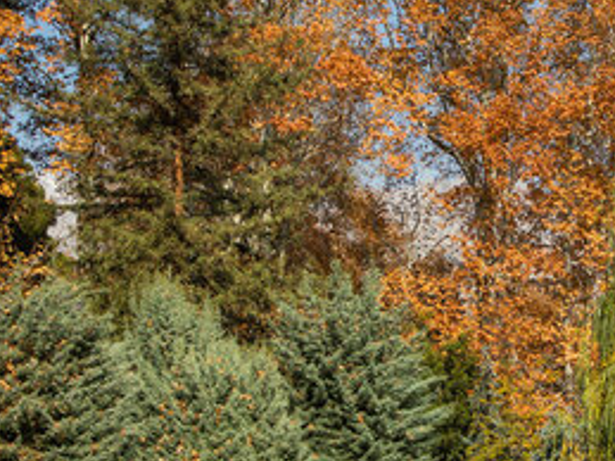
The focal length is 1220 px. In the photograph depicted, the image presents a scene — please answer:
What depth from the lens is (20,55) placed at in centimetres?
2913

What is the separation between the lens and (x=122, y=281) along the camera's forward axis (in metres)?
27.6

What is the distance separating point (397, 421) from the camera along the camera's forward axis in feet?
58.5

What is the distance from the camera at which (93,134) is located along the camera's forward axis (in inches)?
1136

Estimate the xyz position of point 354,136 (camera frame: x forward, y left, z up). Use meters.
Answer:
(34.53, -1.36, 2.64)

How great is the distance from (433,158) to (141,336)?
13208mm

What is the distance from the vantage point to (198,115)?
2942cm

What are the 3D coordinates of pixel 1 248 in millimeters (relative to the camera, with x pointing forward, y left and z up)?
(27945, 6605, -382)

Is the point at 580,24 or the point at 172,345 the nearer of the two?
the point at 172,345

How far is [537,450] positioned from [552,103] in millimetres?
8413

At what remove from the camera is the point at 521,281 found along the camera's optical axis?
28140 millimetres

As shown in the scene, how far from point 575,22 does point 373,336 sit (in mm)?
15629

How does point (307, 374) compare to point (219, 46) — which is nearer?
point (307, 374)

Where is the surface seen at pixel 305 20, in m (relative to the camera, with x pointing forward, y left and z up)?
(32.49, 0.03, 5.54)

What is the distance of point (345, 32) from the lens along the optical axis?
1280 inches

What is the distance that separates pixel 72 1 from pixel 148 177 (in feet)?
14.7

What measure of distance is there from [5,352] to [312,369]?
4257 millimetres

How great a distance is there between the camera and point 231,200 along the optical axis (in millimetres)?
28611

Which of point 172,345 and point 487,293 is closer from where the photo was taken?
point 172,345

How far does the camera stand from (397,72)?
3126 cm

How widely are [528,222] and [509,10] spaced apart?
523cm
